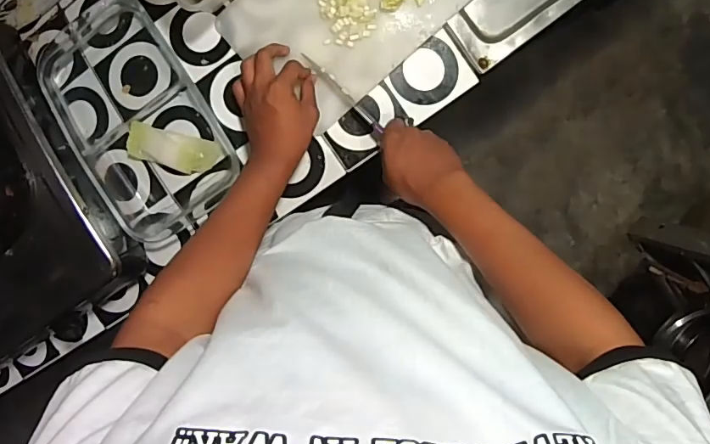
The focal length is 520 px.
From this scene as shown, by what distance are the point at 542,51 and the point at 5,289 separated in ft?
4.71

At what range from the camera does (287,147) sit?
0.54 meters

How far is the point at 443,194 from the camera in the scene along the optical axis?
517 mm

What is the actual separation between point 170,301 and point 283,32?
35.9 cm

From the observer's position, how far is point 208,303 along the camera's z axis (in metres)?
0.41

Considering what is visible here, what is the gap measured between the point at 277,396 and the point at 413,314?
0.390 feet

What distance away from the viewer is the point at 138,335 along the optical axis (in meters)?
0.39

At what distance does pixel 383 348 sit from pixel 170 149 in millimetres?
418

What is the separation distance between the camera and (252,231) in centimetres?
48.9

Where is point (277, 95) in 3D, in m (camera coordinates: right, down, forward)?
(-0.081, -0.133, 0.536)

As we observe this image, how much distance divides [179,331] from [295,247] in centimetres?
12.9

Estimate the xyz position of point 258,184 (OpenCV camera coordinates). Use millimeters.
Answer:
(-95, -36, 509)

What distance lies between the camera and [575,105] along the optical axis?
141.0 centimetres

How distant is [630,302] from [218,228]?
51.87 inches

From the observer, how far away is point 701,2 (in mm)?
1406

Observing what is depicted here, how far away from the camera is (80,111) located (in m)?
0.60

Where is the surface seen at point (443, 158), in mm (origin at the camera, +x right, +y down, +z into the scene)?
(93, -65, 540)

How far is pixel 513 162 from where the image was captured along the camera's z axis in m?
1.46
